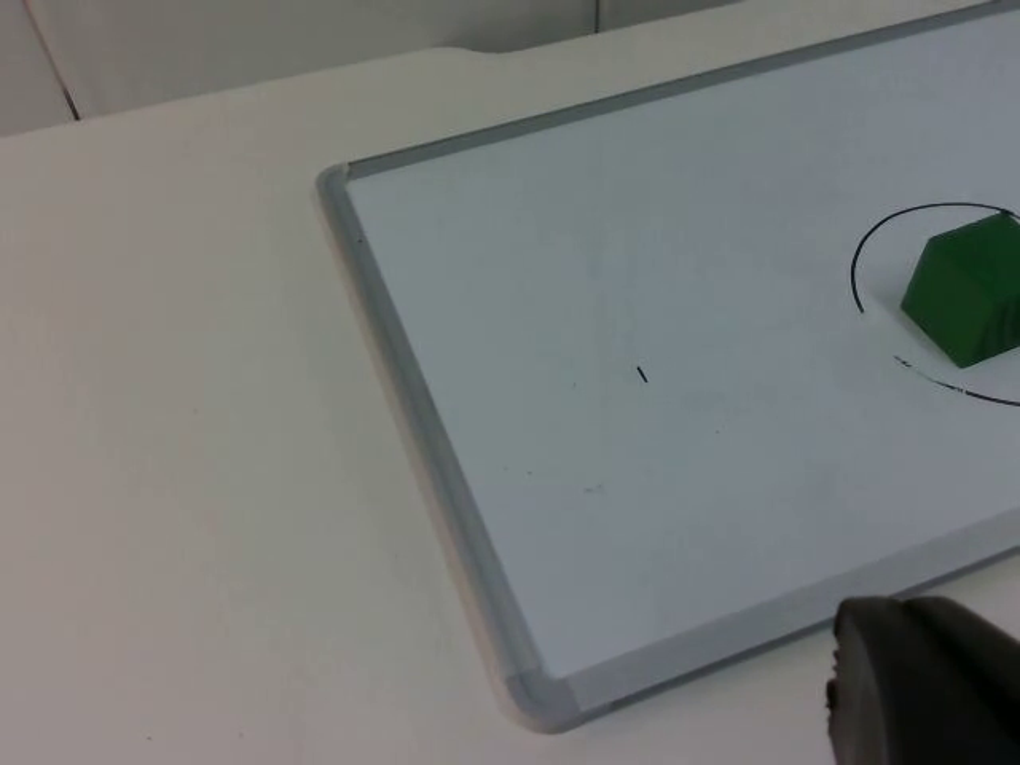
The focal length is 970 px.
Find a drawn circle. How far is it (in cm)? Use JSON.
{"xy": [936, 206], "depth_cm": 58.5}
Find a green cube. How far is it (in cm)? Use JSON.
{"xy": [961, 298], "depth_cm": 48.1}
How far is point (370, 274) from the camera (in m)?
0.57
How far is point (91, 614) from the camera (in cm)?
42.9
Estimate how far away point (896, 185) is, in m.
0.60
